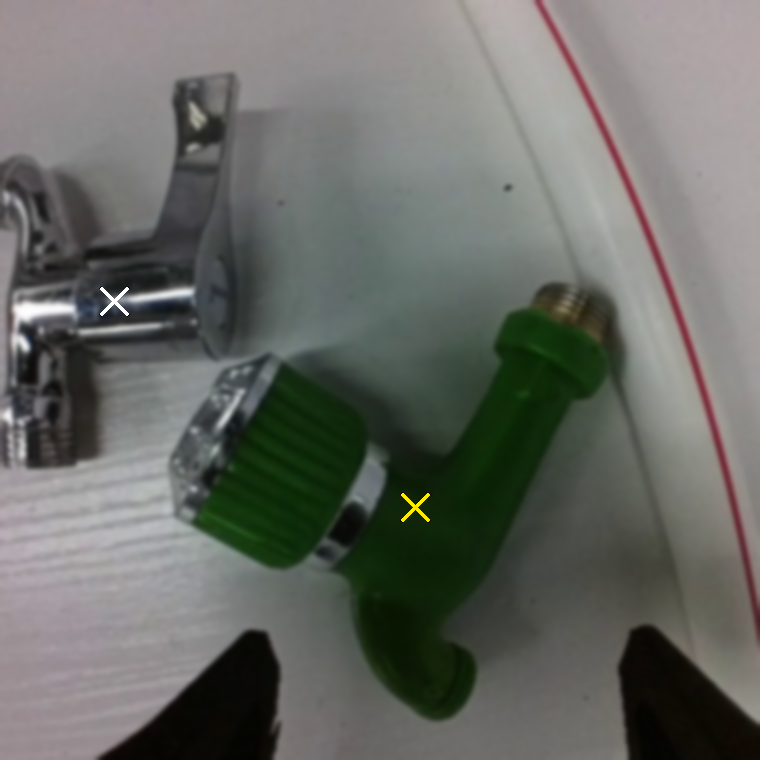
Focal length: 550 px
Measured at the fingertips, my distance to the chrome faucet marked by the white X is ninety-eight millimetres.
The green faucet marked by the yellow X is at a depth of one hundred eight millimetres.
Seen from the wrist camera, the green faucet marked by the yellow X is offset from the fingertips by nine millimetres left.
